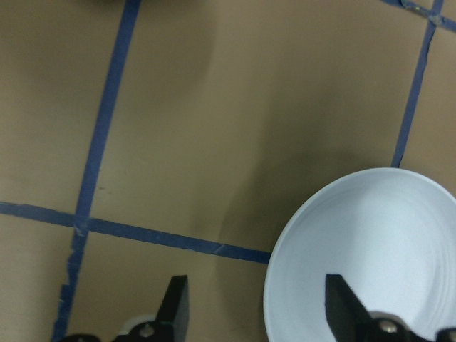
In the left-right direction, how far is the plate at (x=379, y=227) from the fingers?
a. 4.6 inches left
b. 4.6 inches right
b
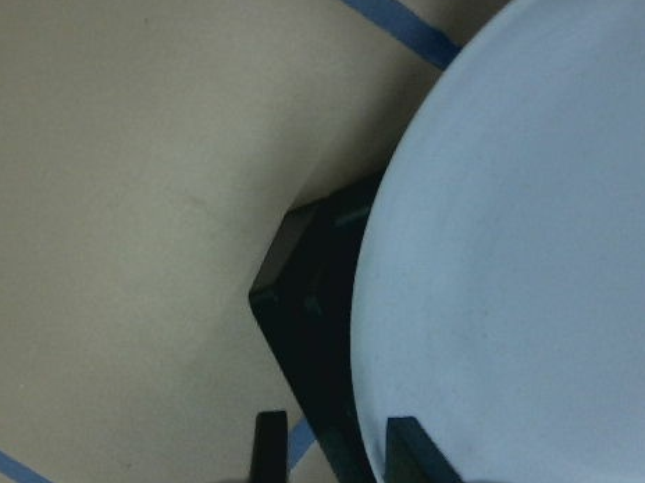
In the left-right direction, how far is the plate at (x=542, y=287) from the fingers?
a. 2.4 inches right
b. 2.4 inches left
a
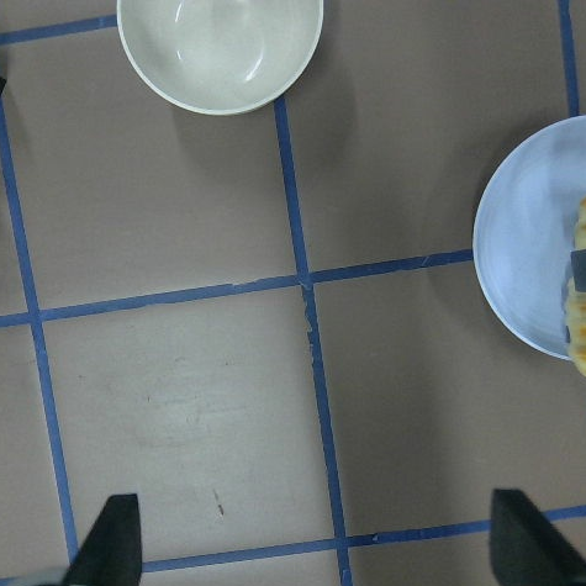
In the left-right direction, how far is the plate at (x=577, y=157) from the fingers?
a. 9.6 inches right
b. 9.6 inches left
a
